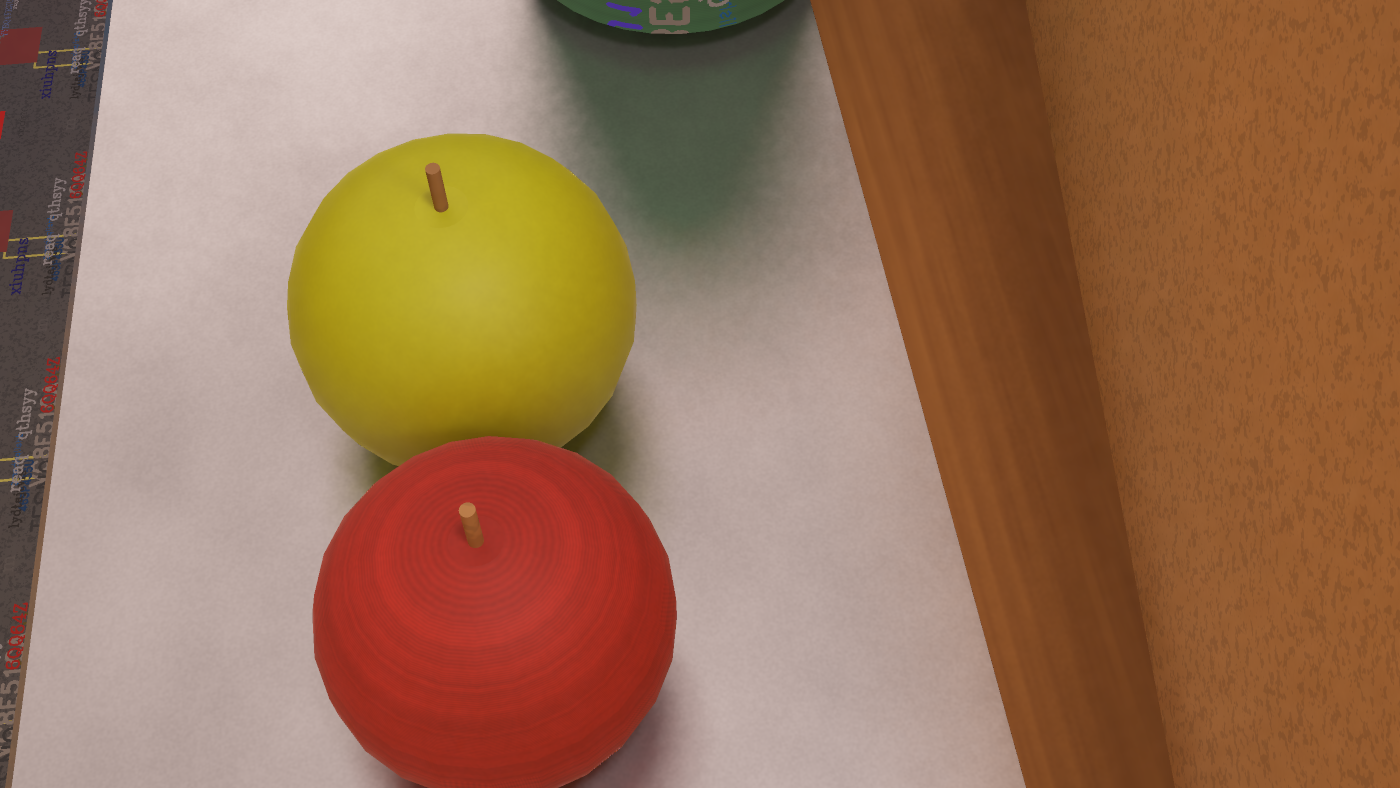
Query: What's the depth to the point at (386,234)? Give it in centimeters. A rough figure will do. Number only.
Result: 27
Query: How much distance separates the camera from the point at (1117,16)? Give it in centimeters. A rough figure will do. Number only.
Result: 30
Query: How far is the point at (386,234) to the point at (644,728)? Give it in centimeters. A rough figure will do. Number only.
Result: 10
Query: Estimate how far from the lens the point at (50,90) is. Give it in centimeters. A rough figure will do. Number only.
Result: 156
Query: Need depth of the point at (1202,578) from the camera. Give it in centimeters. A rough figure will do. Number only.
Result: 26
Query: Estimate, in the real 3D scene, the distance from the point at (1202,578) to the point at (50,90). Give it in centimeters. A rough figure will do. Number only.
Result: 152
